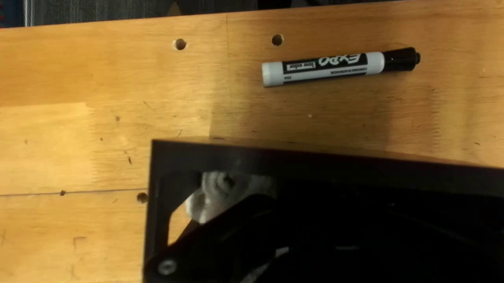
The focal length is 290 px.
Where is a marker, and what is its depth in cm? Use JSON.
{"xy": [323, 68], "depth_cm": 21.5}
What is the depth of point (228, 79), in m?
0.236
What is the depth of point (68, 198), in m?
0.246
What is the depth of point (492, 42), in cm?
22.5
